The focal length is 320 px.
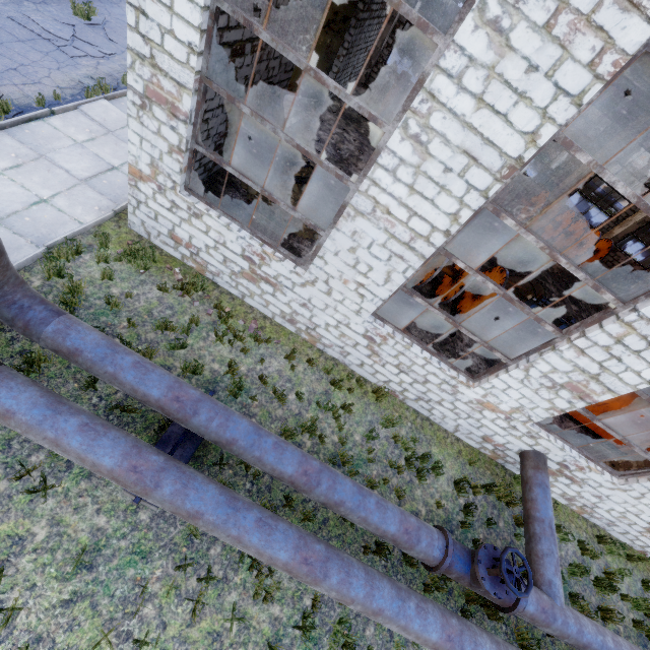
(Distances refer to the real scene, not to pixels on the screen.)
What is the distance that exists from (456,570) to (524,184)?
21899mm

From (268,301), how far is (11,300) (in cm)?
434

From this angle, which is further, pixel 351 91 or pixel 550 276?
pixel 351 91

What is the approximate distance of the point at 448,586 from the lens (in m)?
6.52

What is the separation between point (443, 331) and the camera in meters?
10.2

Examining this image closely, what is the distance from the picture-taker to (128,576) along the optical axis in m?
4.58

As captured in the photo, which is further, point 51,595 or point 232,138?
point 232,138

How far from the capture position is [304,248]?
9453 millimetres

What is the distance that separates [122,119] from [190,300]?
6291 mm

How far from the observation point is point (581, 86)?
351 cm

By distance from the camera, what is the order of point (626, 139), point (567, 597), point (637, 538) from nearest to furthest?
point (567, 597) < point (637, 538) < point (626, 139)

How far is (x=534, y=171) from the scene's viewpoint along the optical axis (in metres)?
29.7

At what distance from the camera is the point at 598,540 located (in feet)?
29.5

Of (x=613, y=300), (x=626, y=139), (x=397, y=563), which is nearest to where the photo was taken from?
(x=613, y=300)

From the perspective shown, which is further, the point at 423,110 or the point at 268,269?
the point at 268,269

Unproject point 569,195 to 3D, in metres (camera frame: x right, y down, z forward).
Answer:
(14.80, -7.84, 19.69)

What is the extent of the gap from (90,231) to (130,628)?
23.4ft

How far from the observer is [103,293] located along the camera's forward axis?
6484 millimetres

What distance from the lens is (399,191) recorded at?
4.90 metres

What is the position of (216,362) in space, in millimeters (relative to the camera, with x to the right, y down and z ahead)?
(-2262, 775, 6797)

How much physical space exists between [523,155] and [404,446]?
6186 millimetres

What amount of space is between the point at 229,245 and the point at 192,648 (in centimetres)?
658

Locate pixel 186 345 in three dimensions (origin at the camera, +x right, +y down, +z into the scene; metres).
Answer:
(-2.77, 0.42, 6.50)
